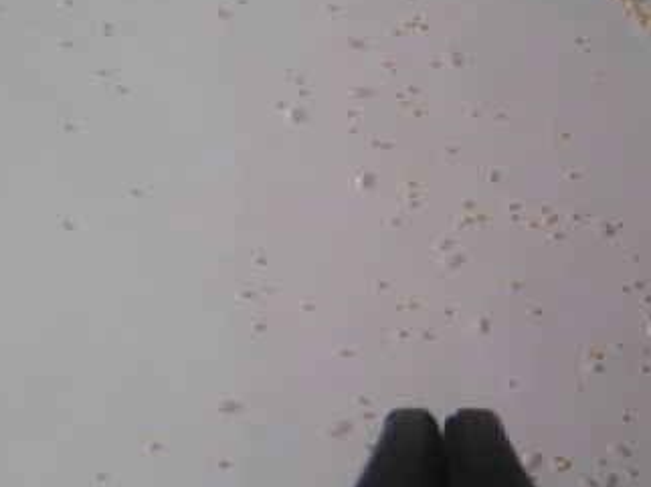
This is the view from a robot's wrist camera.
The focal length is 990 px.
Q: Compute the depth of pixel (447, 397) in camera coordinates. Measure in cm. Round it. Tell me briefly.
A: Its depth is about 26 cm.
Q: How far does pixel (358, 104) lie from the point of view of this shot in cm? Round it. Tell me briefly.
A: Depth: 27 cm.
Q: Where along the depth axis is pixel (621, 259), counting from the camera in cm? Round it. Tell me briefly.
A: Depth: 27 cm.
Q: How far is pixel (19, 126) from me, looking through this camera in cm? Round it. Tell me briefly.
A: I'd say 26 cm.
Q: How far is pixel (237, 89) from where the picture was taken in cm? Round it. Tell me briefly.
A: 27 cm or so.
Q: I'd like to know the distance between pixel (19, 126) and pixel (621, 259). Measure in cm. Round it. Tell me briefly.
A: It comes to 16 cm.
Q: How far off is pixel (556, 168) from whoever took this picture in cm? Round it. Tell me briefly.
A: Depth: 27 cm.
